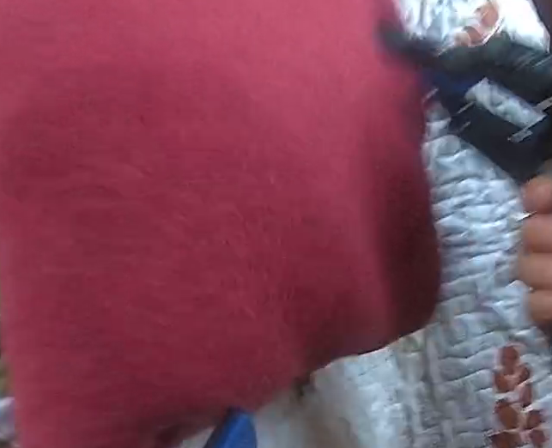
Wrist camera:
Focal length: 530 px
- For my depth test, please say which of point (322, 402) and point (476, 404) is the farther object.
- Point (476, 404)
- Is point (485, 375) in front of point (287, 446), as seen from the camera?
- Nope
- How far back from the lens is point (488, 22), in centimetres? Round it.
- 42 centimetres
